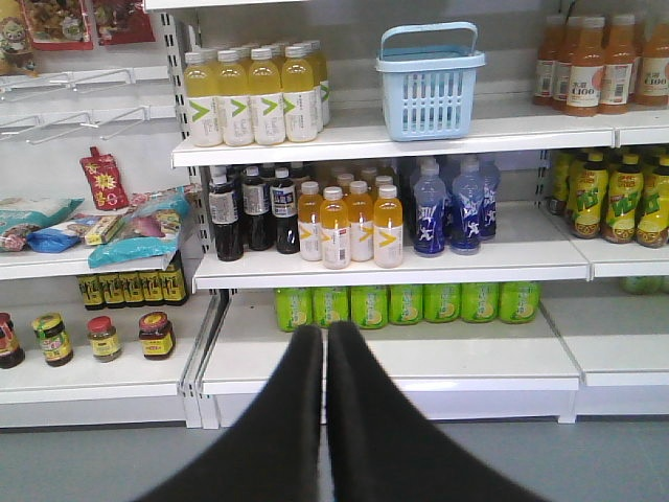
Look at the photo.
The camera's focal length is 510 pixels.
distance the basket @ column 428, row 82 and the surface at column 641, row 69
0.58 meters
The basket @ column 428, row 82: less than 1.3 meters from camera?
Yes
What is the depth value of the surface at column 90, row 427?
1.34 meters
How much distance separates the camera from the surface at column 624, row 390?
1.22 meters
